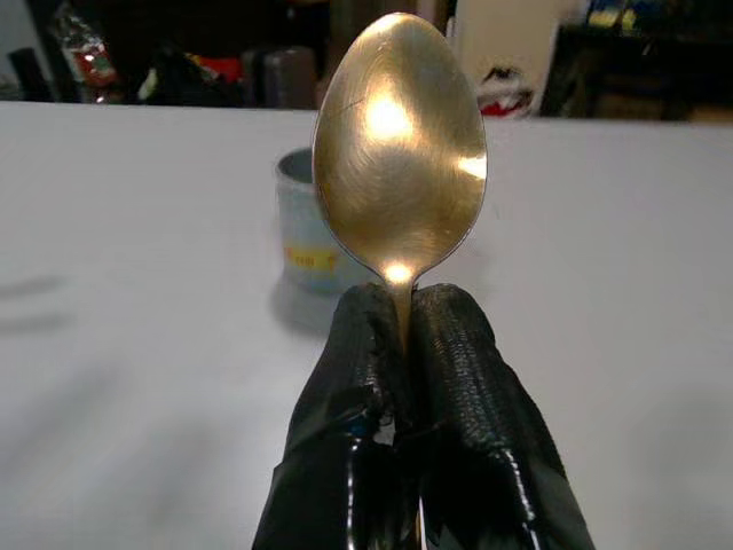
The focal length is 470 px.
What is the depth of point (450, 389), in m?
0.07
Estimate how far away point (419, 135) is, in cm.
11.6
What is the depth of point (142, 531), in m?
0.18
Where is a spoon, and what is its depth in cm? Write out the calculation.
Location: (401, 140)
Edges: (316, 127), (475, 217)
Apparent span = √((475 - 316)² + (217 - 127)²) = 183 px
Actual span ≈ 4.6 cm
Depth = focal length × actual span / apparent span = 470 × 4.6 / 183 = 11.8 cm
